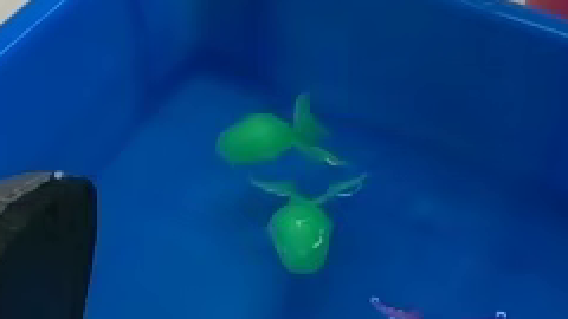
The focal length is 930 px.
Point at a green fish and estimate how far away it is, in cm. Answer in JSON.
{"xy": [261, 138], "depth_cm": 31.7}
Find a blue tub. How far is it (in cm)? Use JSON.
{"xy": [524, 145], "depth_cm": 28.7}
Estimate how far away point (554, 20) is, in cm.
27.5
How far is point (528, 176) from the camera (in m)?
0.29
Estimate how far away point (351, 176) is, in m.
0.32
